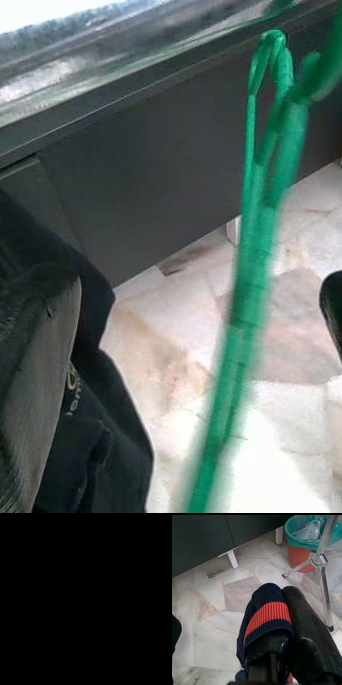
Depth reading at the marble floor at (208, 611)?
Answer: Roughly 32.5 in.
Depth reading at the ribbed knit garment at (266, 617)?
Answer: Roughly 2.4 in.
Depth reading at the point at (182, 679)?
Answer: Roughly 25.8 in.
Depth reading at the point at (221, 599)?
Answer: Roughly 33.5 in.
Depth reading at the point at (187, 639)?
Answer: Roughly 29.7 in.
